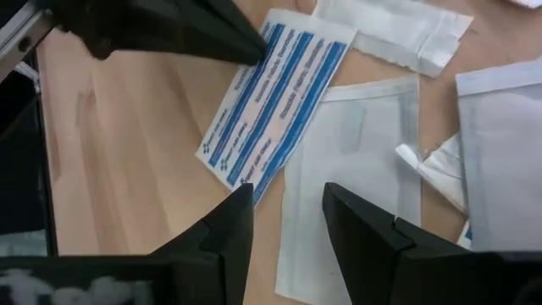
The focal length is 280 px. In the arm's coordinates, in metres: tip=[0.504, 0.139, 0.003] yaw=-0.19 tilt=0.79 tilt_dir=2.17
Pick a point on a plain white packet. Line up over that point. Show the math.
Plain white packet: at (360, 157)
Going straight down, the gripper lands at: (301, 199)
Error right in the image ≈ 0.024 m
Error up in the image ≈ 0.016 m
Image right, in the arm's axes = (cos(yaw), sin(yaw)) = (cos(-0.19), sin(-0.19)) = (0.982, -0.189)
Image up, in the arm's axes = (-sin(yaw), cos(yaw)) = (0.189, 0.982)
Move = error right × image right + error up × image up = 0.024 × (0.982, -0.189) + 0.016 × (0.189, 0.982) = (0.027, 0.011) m
New position = tip + move = (0.504, 0.139) + (0.027, 0.011) = (0.531, 0.150) m
Length of the move = √(0.027² + 0.011²) = 0.029 m
Lined up before the move (within 0.02 m)? 0.029 ≥ 0.02, so no
